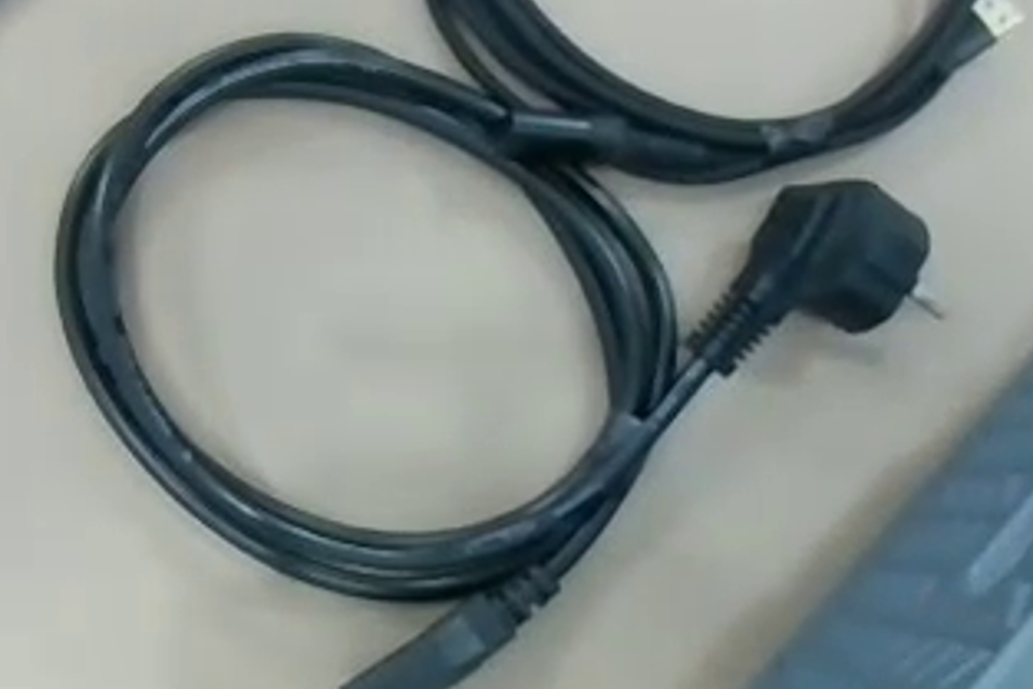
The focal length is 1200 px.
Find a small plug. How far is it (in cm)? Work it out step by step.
Location: (836, 255)
Edge pixels: (751, 252), (878, 323)
Size in pixels = sqrt((878 - 751)**2 + (323 - 252)**2) = 145 px
Actual size ~ 3.8 cm
Depth = focal length * actual size / size in pixels = 1200 * 3.8 / 145 = 31.4 cm
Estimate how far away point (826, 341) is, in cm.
32.8
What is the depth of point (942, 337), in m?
0.332
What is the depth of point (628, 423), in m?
0.304
